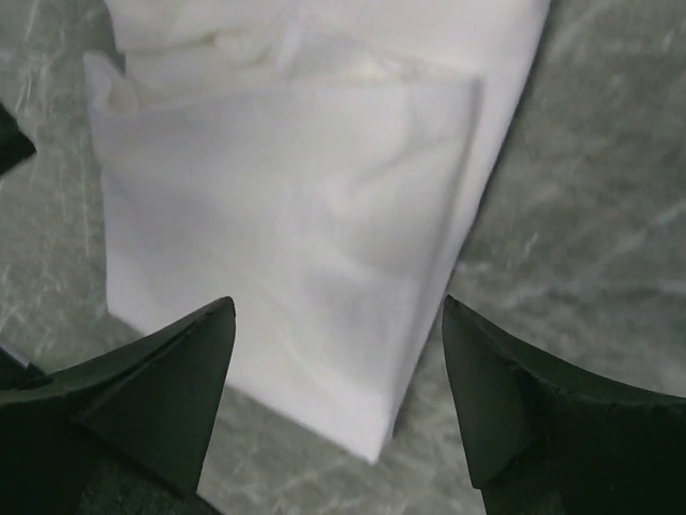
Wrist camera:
Q: For this image, is the spot at pixel (53,459) less than 40 millimeters away from the camera?
A: No.
Q: please estimate depth for the spot at pixel (234,332)
Use a full sentence.
A: The spot at pixel (234,332) appears at a camera distance of 147 millimeters.
Q: Between the spot at pixel (407,75) and the spot at pixel (234,332), how far is it? Use a full sentence.
A: The spot at pixel (234,332) and the spot at pixel (407,75) are 119 millimeters apart.
Q: please estimate depth for the spot at pixel (352,332)
Use a full sentence.
A: The spot at pixel (352,332) lies at roughly 213 millimeters from the camera.
